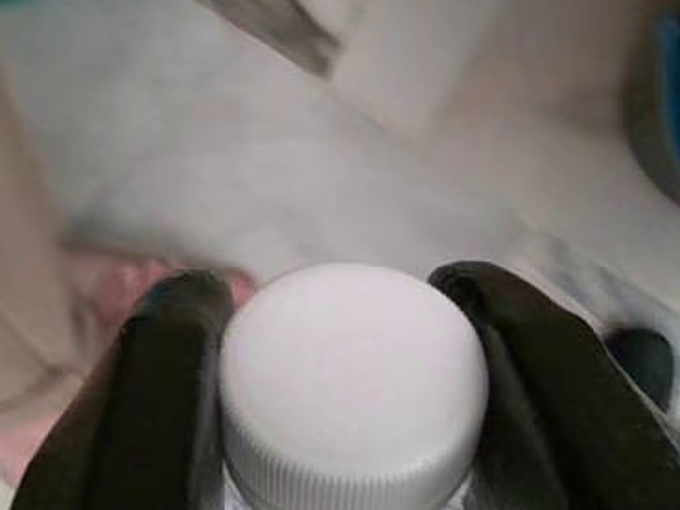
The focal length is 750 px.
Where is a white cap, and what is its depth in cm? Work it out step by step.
Position in the image: (352, 370)
Edge pixels: (223, 406), (483, 406)
Apparent size = 483 - 223 = 260 px
Real size: about 2.6 cm
Distance = focal length * real size / apparent size = 750 * 2.6 / 260 = 7.5 cm
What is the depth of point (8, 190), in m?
0.385
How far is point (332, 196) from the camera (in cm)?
70.4
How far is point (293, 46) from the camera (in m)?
0.731
